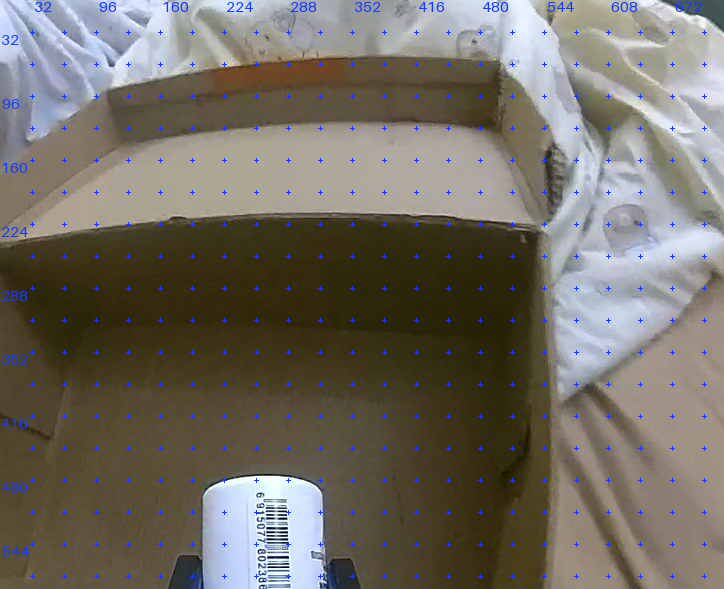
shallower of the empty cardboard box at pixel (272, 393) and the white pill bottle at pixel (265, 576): The white pill bottle
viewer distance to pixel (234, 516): 101 mm
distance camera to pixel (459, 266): 240 mm
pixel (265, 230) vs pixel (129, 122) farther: Pixel (129, 122)
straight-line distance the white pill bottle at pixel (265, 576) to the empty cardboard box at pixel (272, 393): 205 mm
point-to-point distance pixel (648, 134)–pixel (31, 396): 490 mm
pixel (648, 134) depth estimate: 386 mm
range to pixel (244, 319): 309 mm
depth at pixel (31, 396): 275 mm
